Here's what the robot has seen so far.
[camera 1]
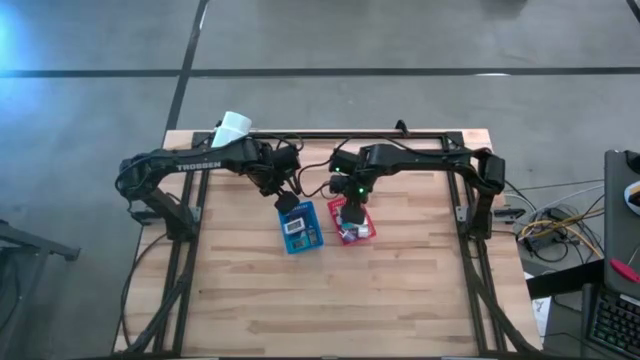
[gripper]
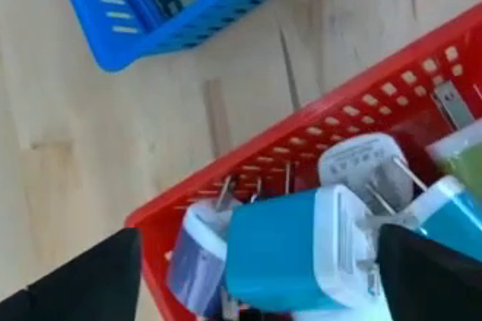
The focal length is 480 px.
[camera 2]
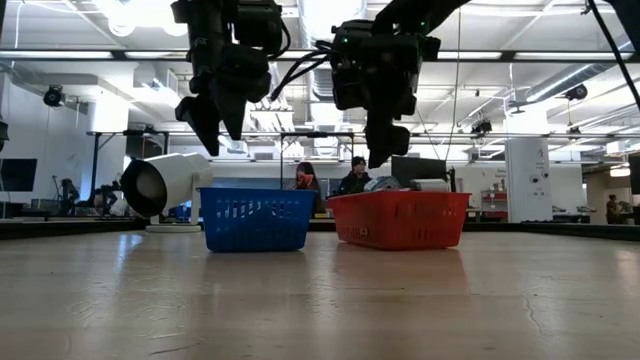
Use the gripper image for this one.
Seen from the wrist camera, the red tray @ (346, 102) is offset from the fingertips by 2.8 centimeters right.
